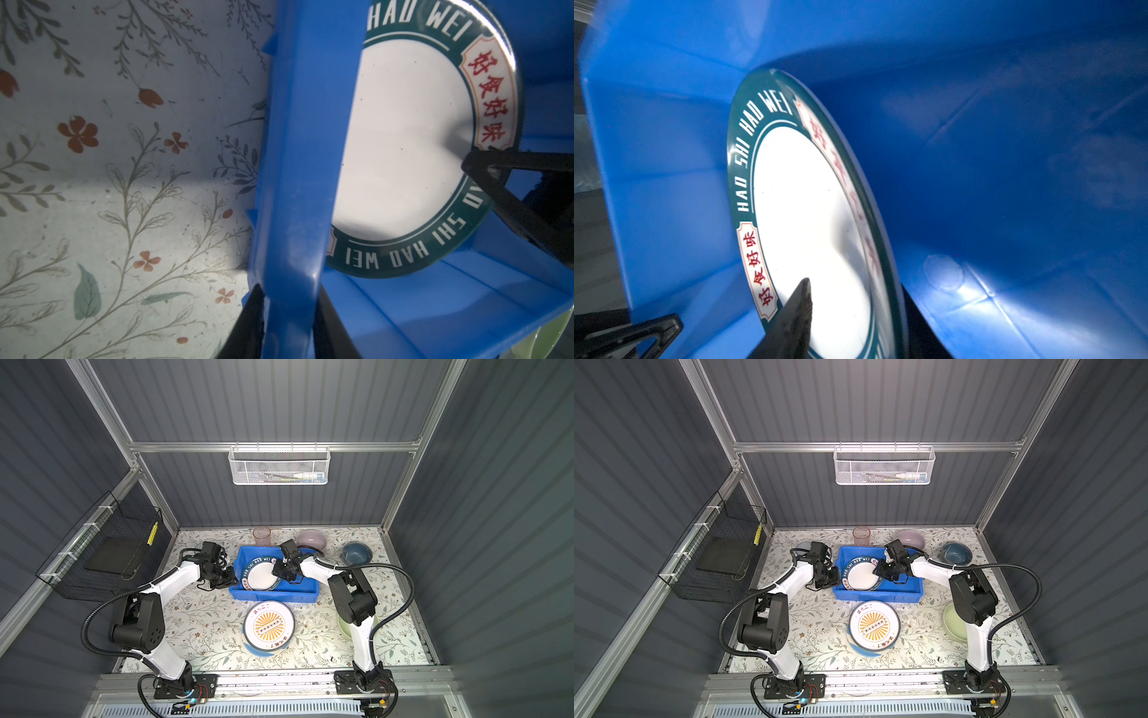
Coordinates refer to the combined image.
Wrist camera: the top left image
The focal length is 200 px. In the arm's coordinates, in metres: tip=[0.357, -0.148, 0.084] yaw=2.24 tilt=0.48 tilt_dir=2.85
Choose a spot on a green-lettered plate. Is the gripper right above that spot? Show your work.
Green-lettered plate: pixel (404, 125)
Spot straight below the gripper: (285, 296)
Offset right in the image ≈ 0.114 m
Offset up in the image ≈ 0.077 m
Image right, in the arm's axes = (cos(yaw), sin(yaw)) = (cos(2.24), sin(2.24)) = (-0.620, 0.784)
Image up, in the arm's axes = (-sin(yaw), cos(yaw)) = (-0.784, -0.620)
Move = offset right × image right + offset up × image up = 0.114 × (-0.620, 0.784) + 0.077 × (-0.784, -0.620) = (-0.131, 0.042) m
Target = tip + move = (0.357, -0.148) + (-0.131, 0.042) = (0.226, -0.106) m
Distance to move = √((-0.131)² + 0.042²) = 0.138 m
Lined up (within 0.02 m)? 0.138 ≥ 0.02, so no
